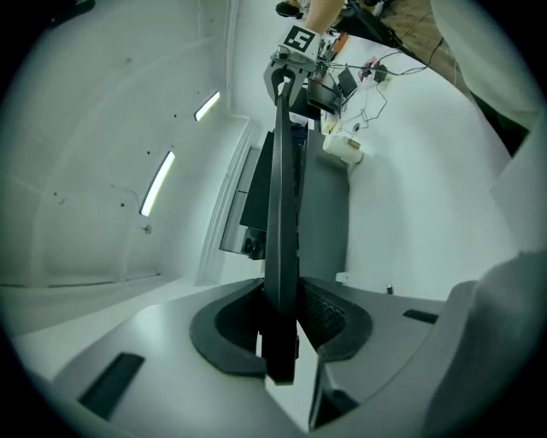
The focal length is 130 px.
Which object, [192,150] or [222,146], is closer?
[192,150]

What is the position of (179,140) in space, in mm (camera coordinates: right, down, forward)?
(-2204, -1736, 2391)

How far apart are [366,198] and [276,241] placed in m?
0.538

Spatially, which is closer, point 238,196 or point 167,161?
point 167,161

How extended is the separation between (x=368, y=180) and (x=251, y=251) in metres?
2.374

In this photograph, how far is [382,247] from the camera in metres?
0.349

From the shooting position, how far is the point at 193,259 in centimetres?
263.6

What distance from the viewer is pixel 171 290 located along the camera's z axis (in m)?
1.718

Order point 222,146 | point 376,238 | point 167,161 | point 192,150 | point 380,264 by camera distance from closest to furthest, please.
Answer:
point 380,264 < point 376,238 < point 167,161 < point 192,150 < point 222,146

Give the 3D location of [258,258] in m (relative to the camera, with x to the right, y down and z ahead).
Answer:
(-0.322, 0.898, 2.560)

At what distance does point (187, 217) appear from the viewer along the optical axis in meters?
2.798

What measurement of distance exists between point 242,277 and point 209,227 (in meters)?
1.450

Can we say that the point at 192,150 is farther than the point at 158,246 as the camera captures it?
Yes

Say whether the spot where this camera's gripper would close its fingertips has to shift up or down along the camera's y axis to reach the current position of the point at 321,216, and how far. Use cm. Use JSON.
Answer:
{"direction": "up", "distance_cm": 4.9}

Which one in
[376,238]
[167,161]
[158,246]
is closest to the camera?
[376,238]

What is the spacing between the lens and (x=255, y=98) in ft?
9.484

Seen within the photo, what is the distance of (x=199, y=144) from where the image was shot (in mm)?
3092

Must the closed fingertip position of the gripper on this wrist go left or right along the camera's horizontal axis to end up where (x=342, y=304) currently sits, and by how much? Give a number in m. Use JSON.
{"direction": "right", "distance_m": 0.027}

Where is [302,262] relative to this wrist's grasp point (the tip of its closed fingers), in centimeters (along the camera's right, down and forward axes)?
(9.3, 11.3, 32.6)

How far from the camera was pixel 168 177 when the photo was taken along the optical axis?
7.899 feet

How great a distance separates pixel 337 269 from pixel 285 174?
49.1 cm

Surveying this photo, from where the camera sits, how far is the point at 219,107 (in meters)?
3.200

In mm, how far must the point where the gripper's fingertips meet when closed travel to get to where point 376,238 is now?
445

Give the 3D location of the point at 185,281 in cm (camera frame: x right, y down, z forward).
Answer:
(-195.1, 146.7, 232.5)

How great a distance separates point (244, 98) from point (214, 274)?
4.811 metres

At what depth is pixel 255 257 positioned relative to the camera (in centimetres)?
253.4

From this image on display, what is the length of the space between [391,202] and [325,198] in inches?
10.06
